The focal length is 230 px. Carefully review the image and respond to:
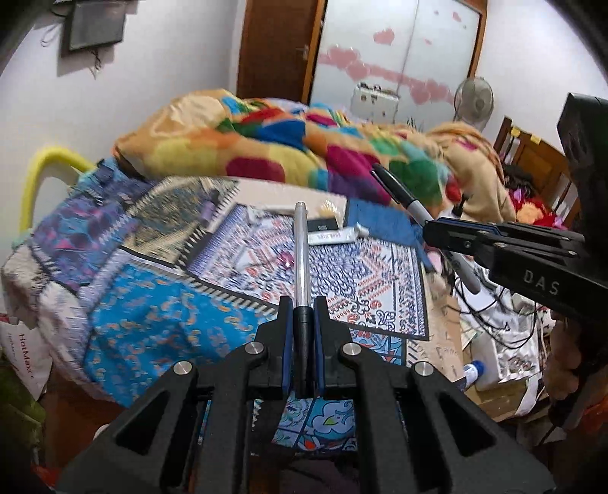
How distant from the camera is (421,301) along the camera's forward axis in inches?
11.61

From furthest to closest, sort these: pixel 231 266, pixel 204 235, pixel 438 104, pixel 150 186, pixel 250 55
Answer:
pixel 250 55
pixel 438 104
pixel 150 186
pixel 204 235
pixel 231 266

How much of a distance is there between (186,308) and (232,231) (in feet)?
0.47

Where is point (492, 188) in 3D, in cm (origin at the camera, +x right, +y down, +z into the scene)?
(56.5, -17.2, 51.9)

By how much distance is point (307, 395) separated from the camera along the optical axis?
0.09 metres

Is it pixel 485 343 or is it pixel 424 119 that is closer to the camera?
pixel 485 343

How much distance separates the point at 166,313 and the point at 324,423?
9.11 inches

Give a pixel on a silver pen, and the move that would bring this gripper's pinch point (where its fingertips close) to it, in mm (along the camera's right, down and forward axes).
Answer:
[301,251], offset (-2, -31, 16)

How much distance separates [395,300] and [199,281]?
0.26 m

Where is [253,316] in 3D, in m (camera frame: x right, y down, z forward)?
(-0.059, 0.081, 0.253)

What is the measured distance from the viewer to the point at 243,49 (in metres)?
1.93

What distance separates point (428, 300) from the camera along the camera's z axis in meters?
0.30

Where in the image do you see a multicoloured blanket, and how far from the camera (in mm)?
(289, 141), 546 mm

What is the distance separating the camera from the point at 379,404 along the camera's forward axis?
0.171 ft

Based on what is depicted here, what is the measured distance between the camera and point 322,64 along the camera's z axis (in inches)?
62.82

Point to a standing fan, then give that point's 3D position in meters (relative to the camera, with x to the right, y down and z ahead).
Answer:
(474, 100), at (1.286, -1.102, 1.151)

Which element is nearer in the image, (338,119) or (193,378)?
(193,378)

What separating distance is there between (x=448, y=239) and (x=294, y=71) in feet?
9.12

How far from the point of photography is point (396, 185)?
17.2 cm

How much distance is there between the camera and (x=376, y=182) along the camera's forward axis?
0.49 metres
